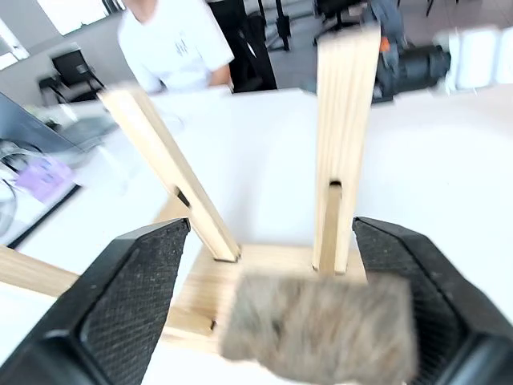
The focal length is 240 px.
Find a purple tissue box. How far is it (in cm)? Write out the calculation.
Location: (45, 174)
Edges: (30, 164), (56, 190)
Size in pixels = √((56 - 30)² + (190 - 164)²) = 37 px
Physical size ≈ 9.0 cm
Depth = focal length · physical size / size in pixels = 240 · 9.0 / 37 = 58.4 cm
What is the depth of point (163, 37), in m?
0.959
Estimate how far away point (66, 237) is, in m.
0.496
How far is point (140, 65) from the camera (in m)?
1.063
